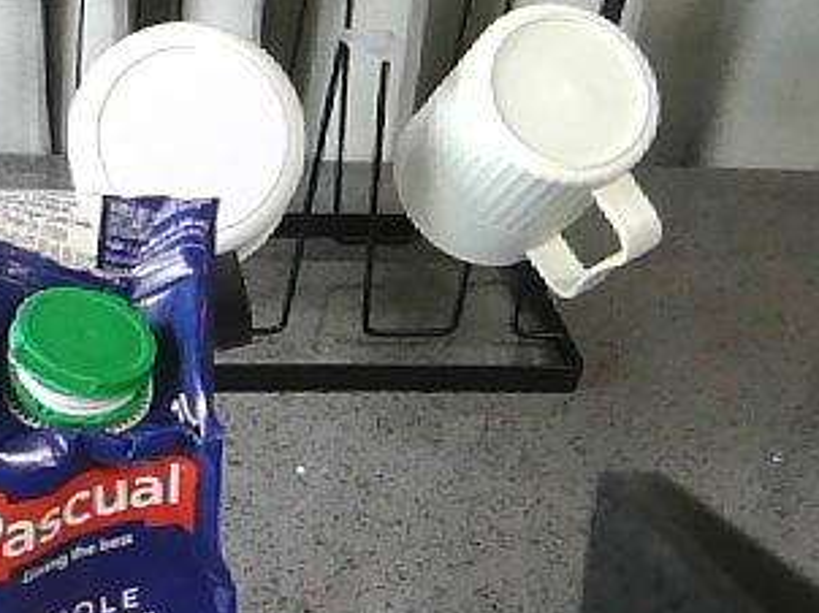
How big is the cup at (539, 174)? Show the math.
Physical span ≈ 11.3 cm
Opposite edges: (467, 262), (640, 52)
Span in pixels = √((640 - 467)² + (262 - 52)²) = 272 px
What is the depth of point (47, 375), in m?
0.27
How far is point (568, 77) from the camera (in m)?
0.50
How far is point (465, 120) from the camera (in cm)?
50.4
